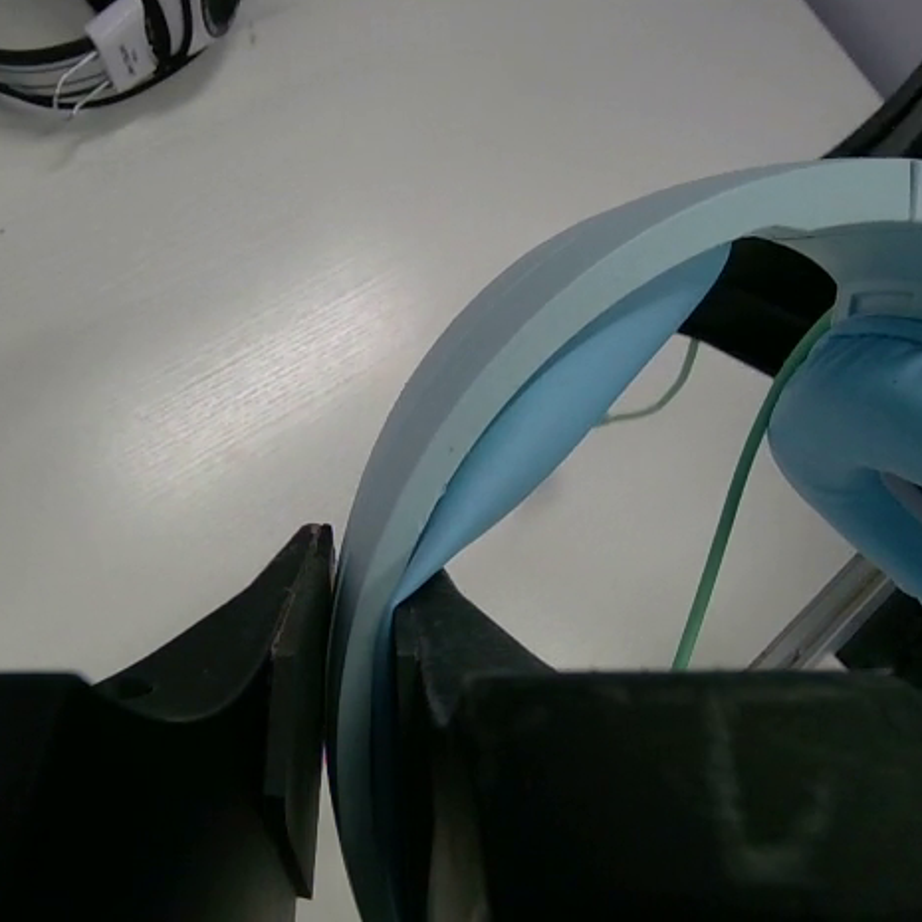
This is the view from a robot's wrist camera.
Q: Would the headphones near x=895, y=425 need a longer hook than the small white tag near x=119, y=38 to pull it in to the camera?
A: no
Q: If the gripper were directly over the small white tag near x=119, y=38 but should be over the headphones near x=895, y=425, which way should it shift to correct the error, right or left?
A: right
Q: If a torch held at the camera lights two identical objects, which ends up lit more strongly, the small white tag near x=119, y=38 or the headphones near x=895, y=425?
A: the headphones
Q: Printing this photo line by line beginning at the top, would the headphones near x=895, y=425 start printing earlier than the small white tag near x=119, y=38?
A: no
